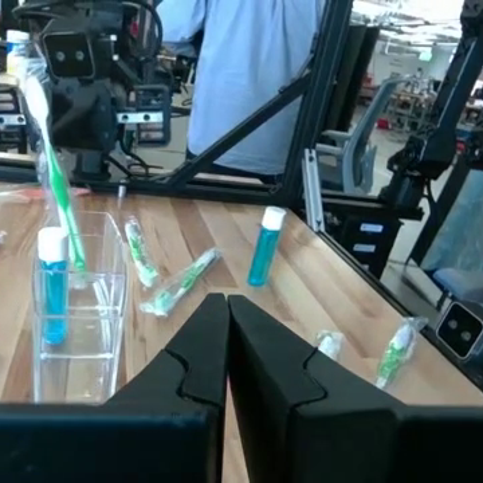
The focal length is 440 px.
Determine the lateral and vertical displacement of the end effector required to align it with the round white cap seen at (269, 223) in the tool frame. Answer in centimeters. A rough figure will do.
The alignment correction needed for the round white cap seen at (269, 223) in the gripper's own frame is 9 cm right and 10 cm down.
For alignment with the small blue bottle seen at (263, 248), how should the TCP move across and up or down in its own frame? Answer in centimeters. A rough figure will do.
Aligning the claw with the small blue bottle seen at (263, 248) in the end effector's frame takes 9 cm right and 13 cm down.
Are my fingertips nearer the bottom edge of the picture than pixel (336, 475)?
No.
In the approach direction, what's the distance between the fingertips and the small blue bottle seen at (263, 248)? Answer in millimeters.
About 404 mm.
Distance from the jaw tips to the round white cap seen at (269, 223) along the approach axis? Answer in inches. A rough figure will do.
The round white cap seen at (269, 223): 16 in.
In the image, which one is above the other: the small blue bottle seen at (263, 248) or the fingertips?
In the image, the small blue bottle seen at (263, 248) is above the fingertips.
